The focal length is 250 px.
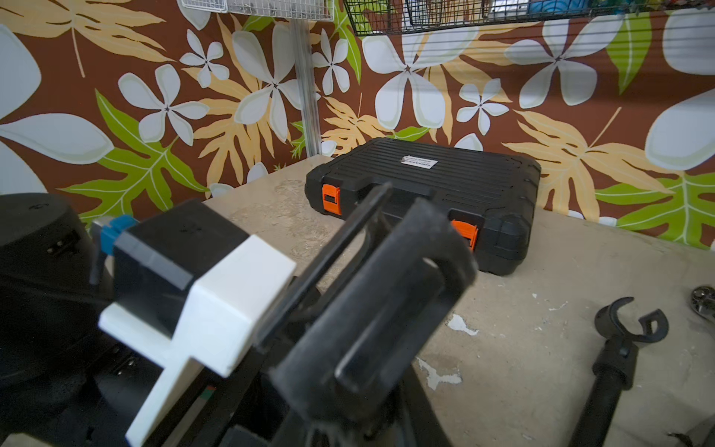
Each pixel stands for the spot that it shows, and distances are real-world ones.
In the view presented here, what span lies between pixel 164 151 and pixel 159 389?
588mm

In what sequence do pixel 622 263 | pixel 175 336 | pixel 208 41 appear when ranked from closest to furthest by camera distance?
pixel 175 336 → pixel 622 263 → pixel 208 41

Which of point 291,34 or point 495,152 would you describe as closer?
point 495,152

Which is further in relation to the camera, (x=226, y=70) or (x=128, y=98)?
(x=226, y=70)

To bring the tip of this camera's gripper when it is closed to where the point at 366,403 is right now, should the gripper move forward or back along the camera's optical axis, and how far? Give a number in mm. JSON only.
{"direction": "back", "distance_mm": 39}

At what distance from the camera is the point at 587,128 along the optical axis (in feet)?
1.382

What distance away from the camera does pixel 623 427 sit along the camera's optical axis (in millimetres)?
202

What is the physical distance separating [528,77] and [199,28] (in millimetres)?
643

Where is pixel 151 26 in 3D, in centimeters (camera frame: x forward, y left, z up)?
(45.5, 37.4, 33.4)

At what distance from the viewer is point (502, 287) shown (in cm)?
32.5

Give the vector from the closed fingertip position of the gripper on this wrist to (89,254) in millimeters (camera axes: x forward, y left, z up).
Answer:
(23, 127, 37)

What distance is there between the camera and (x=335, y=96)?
2.350 ft

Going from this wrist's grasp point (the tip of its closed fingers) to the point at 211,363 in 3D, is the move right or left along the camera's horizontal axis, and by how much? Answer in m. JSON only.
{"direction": "left", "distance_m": 0.044}

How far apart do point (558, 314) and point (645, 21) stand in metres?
0.394

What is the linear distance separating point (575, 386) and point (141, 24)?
77.7 cm

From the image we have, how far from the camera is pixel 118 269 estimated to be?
0.072 meters

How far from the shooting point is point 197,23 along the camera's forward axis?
1.668 ft

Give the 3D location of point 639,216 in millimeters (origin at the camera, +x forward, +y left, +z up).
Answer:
(426, -484, 10)

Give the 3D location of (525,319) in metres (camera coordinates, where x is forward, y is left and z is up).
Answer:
(0.286, -0.193, -0.102)

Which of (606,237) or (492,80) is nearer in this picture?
(606,237)

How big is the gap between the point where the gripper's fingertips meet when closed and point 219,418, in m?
0.065

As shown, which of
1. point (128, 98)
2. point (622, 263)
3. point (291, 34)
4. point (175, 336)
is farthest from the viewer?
point (291, 34)

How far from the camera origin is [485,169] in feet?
1.445

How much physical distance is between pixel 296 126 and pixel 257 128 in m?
0.133

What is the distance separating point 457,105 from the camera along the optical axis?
0.531m

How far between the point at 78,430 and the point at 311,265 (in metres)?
0.151

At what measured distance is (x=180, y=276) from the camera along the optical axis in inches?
2.70
